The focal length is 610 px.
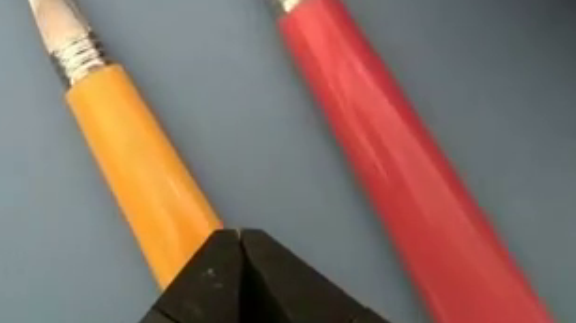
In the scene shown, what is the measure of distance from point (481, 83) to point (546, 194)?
0.02m

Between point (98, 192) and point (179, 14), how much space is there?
0.04 meters

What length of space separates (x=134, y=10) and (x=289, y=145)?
0.04 meters

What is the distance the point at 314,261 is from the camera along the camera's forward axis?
0.397 ft

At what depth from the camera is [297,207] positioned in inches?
4.81

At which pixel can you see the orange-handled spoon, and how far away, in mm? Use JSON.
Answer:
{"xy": [85, 79], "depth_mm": 116}

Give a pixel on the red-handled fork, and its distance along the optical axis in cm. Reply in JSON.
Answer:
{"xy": [385, 154], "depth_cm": 11.6}

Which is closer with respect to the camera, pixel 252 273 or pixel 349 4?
pixel 252 273

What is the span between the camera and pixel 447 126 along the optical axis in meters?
0.12

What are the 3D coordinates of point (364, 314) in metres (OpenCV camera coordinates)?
(0.009, 0.018, 0.075)

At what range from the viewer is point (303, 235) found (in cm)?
12.2

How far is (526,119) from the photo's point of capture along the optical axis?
125 mm

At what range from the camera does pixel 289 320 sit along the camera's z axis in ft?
0.24

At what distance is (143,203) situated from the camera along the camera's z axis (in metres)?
0.11

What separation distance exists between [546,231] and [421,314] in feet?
0.09

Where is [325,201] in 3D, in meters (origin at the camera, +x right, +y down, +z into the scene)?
(0.007, 0.008, 0.122)

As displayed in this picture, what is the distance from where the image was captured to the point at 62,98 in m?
0.12
